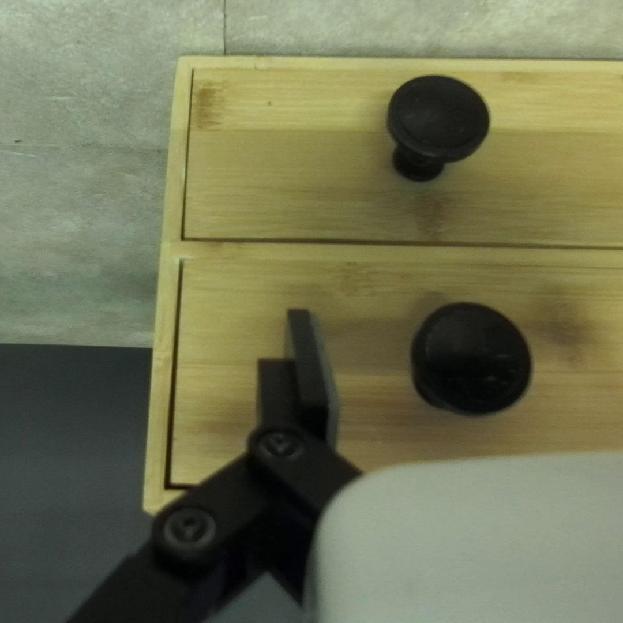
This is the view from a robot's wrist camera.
Looking at the round black knob at 436,107, how wide is it? Report lengths in mm.
Answer:
about 29 millimeters
How far off is the wider drawer at 294,180 from whoever took this picture? Report lengths in mm.
Answer:
about 206 millimeters
The round black knob at 436,107 to the wider drawer at 294,180, how far? Report lengths in mm.
Answer:
about 49 millimeters
